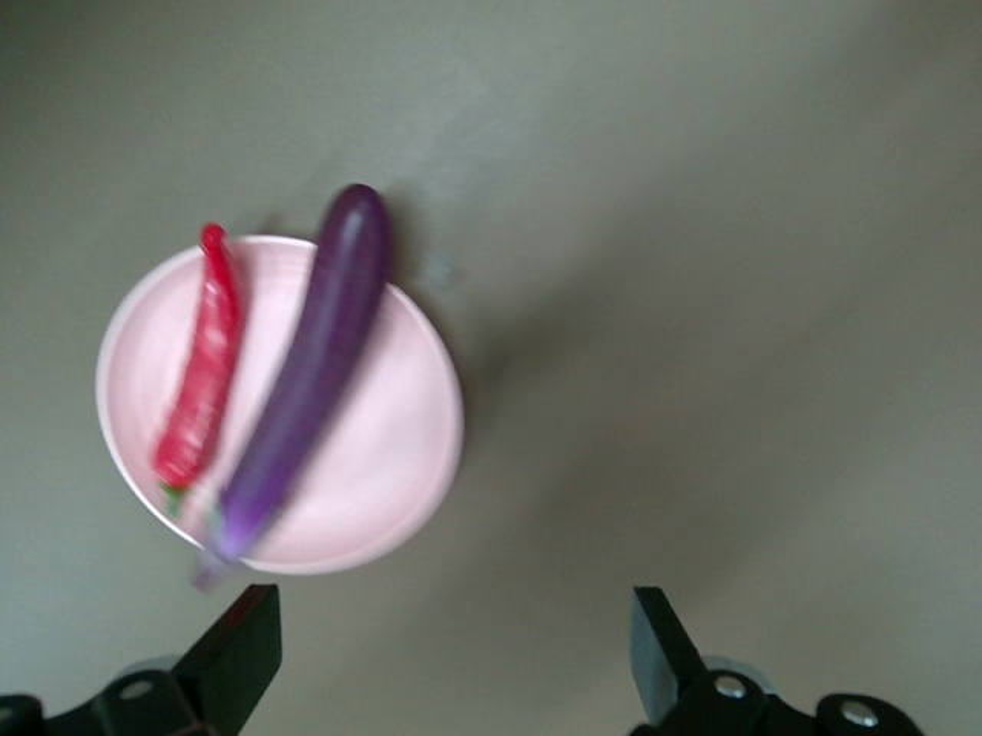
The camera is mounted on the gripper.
Prompt: Is the gap between the fingertips and the eggplant smaller than 9 cm? Yes or no?
Response: No

Prompt: How far off is the pink plate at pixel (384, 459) from the hand's fingertips? Answer in cm.
Response: About 21.2 cm

Prompt: What is the remaining forward travel for the fingers to reach the chili? Answer in cm.
Response: About 16.9 cm

Prompt: Sideways, where's the chili compared to the fingertips? Answer in cm.
Response: Left 15.4 cm

